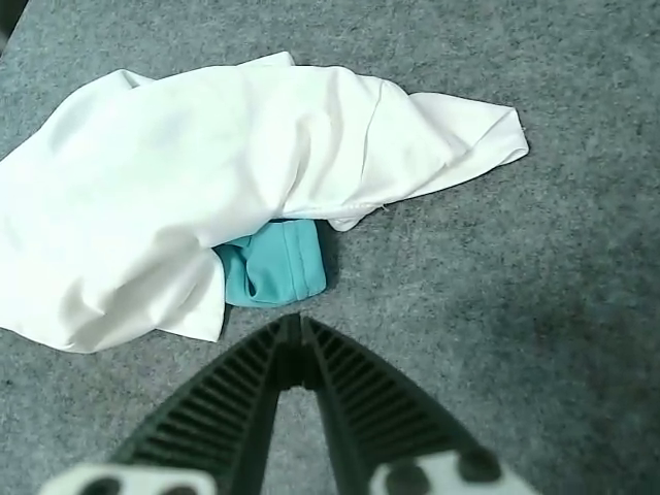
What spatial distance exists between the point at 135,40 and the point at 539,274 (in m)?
0.330

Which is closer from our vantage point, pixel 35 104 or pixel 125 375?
pixel 125 375

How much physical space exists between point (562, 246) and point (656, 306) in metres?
0.048

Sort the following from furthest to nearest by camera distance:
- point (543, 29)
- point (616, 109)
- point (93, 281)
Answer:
point (543, 29), point (616, 109), point (93, 281)

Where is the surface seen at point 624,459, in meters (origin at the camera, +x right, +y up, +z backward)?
(0.128, -0.091, -0.201)

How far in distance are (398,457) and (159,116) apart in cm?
23.6

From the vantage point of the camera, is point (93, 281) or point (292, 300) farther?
point (292, 300)

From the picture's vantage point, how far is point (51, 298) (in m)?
0.227

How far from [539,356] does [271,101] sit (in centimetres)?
19.3

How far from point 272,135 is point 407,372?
0.474ft

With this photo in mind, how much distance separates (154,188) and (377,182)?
0.116 m

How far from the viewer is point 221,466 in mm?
80

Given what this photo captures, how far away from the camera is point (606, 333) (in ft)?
0.711

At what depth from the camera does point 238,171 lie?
248 mm

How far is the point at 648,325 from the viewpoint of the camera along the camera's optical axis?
8.39 inches

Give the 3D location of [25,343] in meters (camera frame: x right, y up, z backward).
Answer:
(-0.196, -0.061, -0.302)

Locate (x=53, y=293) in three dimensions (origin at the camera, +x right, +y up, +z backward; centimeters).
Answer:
(-13.4, -2.2, -22.7)

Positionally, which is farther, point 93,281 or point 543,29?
point 543,29

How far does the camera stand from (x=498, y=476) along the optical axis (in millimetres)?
74

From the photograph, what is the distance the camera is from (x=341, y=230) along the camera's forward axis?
265 mm

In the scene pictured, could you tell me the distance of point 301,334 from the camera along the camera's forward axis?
12.5 cm

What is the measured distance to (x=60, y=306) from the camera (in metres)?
0.227

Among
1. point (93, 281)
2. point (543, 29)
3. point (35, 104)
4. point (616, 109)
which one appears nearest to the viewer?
point (93, 281)
